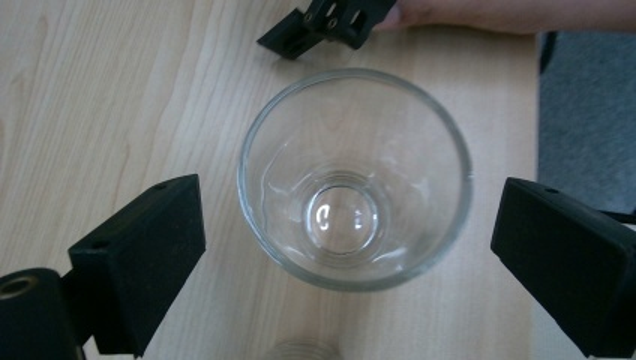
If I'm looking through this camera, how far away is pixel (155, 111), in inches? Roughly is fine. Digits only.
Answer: 9
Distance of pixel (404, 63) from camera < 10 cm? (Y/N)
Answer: N
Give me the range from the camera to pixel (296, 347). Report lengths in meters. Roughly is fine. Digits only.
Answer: 0.18
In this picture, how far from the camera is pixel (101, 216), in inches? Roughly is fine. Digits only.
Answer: 8
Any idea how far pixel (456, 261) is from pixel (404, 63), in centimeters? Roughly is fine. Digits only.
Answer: 13
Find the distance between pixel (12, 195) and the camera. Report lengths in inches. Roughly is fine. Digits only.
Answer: 8
